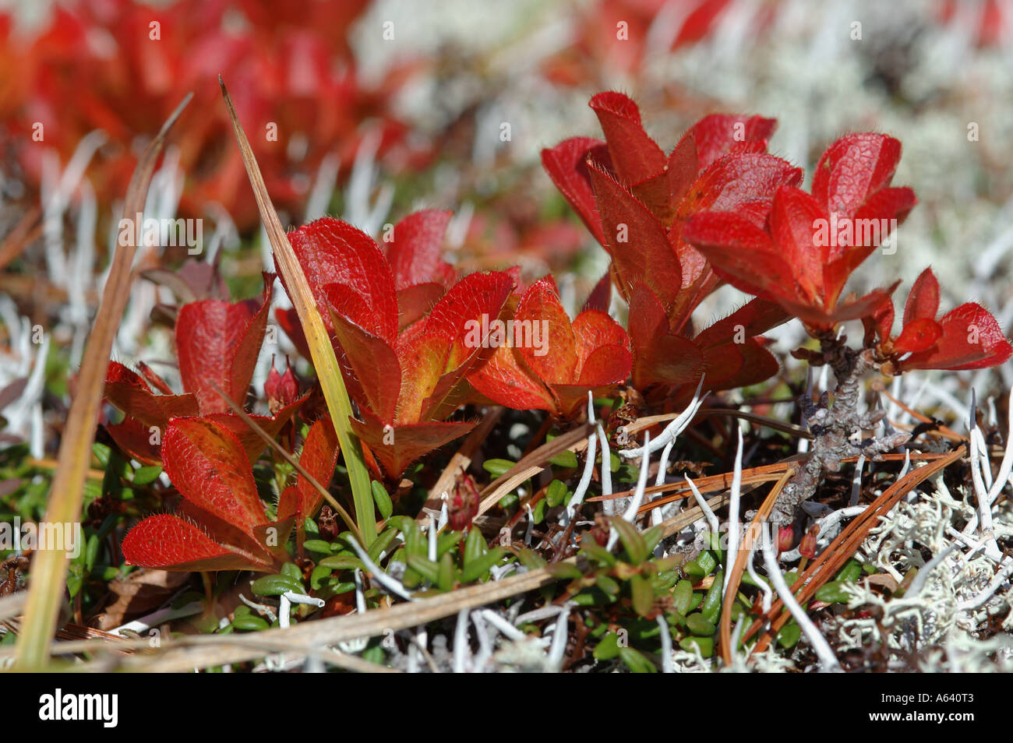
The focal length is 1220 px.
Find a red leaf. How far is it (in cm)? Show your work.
Location: (635, 240)
Endpoints: (593, 165), (671, 303)
Apparent size = sqrt((671 - 593)^2 + (303 - 165)^2) = 159 px
Real size: about 2.1 cm
Distance from the camera = focal length * real size / apparent size = 1220 * 2.1 / 159 = 16.1 cm
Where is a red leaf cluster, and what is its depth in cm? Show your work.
Location: (658, 242)
Endpoints: (625, 96), (714, 388)
Apparent size = sqrt((714 - 625)^2 + (388 - 96)^2) = 305 px
Real size: about 4.1 cm
Distance from the camera = focal length * real size / apparent size = 1220 * 4.1 / 305 = 16.4 cm
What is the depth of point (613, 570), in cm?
15.0
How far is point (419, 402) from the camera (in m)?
0.163
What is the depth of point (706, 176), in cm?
16.2
